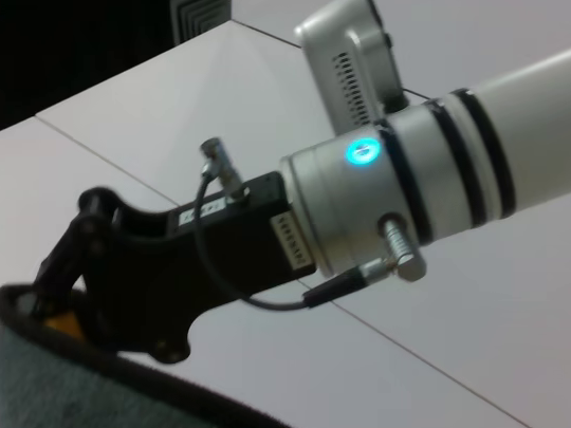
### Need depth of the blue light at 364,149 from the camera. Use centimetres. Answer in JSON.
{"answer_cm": 15.9}

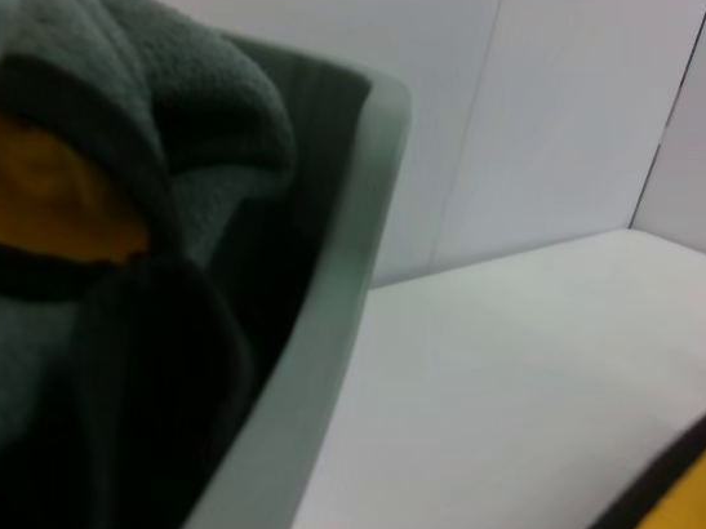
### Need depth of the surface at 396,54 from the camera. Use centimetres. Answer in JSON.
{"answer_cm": 47.7}

